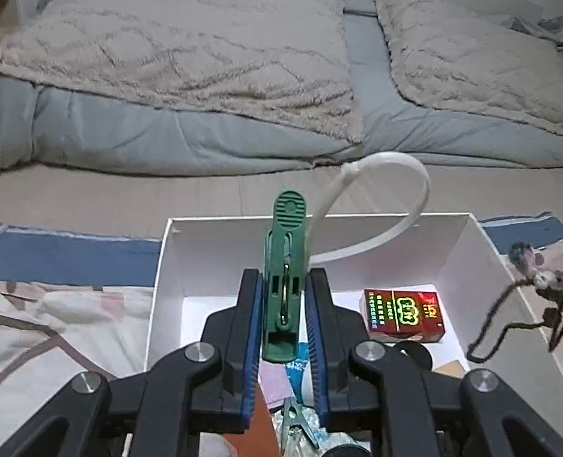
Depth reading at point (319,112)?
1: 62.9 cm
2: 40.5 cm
1
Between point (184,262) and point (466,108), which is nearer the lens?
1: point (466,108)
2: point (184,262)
2
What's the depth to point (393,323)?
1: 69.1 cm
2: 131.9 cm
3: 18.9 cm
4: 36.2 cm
4
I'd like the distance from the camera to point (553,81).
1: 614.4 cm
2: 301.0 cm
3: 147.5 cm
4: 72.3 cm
4
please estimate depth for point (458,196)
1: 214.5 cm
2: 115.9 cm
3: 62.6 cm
3
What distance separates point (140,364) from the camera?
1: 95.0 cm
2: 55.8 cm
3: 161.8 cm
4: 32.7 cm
4
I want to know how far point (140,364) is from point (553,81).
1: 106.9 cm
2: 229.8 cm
1
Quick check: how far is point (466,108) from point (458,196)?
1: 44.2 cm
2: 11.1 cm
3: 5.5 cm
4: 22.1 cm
4
